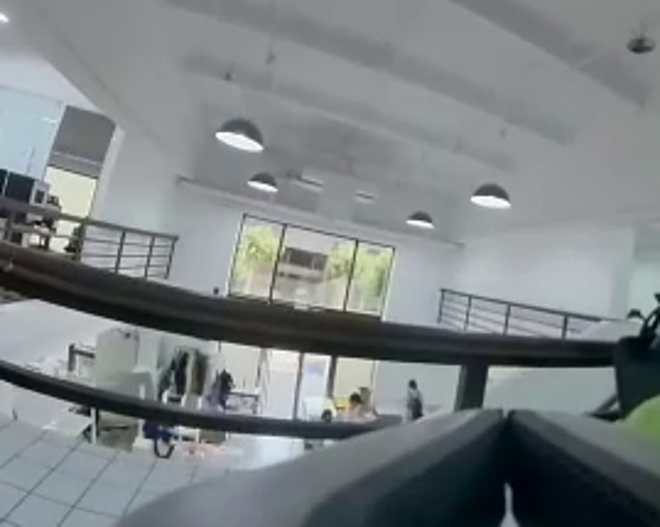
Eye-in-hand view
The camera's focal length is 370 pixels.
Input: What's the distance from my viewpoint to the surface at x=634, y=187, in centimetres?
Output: 307.2 centimetres.
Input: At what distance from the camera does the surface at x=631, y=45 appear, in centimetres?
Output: 151.6 centimetres.
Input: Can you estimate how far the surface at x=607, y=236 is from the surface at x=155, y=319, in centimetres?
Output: 480.3 centimetres.
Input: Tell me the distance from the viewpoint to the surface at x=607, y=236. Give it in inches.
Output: 146.6 inches.
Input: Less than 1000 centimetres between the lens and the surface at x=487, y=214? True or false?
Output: True.
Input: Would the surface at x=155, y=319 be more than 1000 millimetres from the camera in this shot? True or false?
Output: False.
